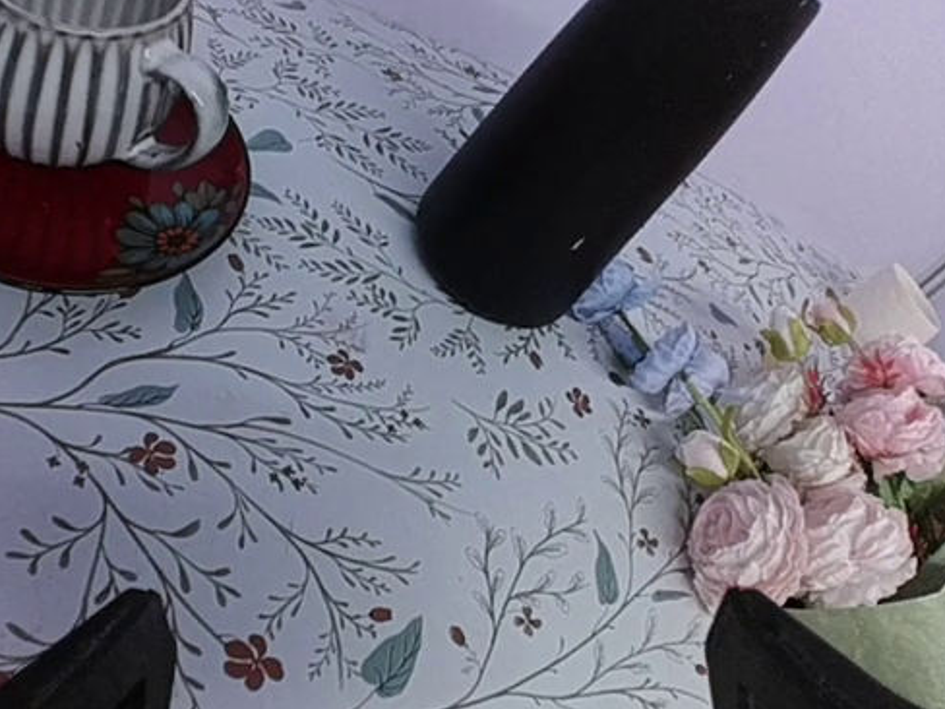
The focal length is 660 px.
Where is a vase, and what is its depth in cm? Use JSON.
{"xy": [653, 68], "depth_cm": 23.4}
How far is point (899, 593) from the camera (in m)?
0.258
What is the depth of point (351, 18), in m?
0.463
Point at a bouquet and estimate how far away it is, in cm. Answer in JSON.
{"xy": [829, 463], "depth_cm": 29.8}
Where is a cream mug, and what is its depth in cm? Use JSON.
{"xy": [72, 62], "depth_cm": 18.9}
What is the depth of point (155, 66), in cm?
20.8
